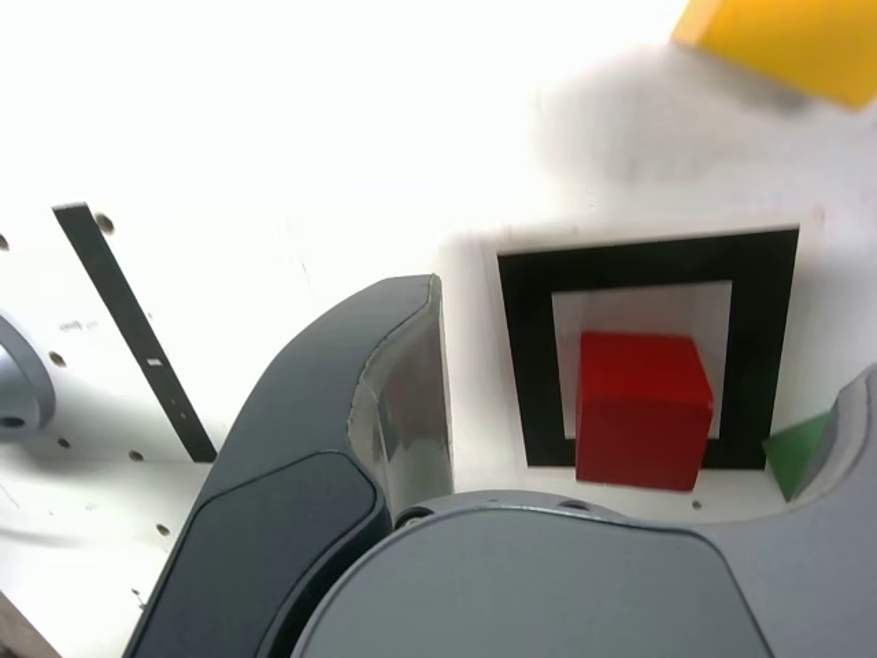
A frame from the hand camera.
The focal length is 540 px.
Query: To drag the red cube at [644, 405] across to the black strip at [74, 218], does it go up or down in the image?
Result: up
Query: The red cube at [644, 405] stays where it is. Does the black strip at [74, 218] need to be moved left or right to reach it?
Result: right
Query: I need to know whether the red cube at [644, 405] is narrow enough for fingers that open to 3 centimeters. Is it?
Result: no
